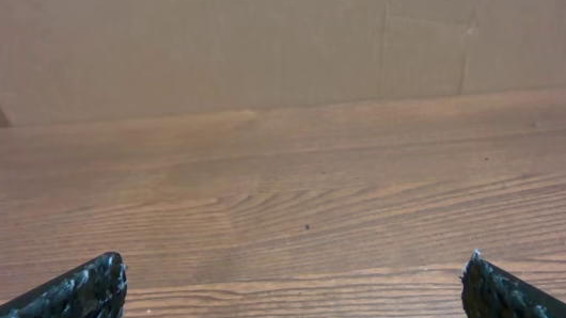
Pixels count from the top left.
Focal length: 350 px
> Check whether the camera can see a brown cardboard wall. Reply YES or NO.
YES
> Estimate the real-world distance between pixel (415,221) and pixel (472,175). Measure in inches.
4.5in
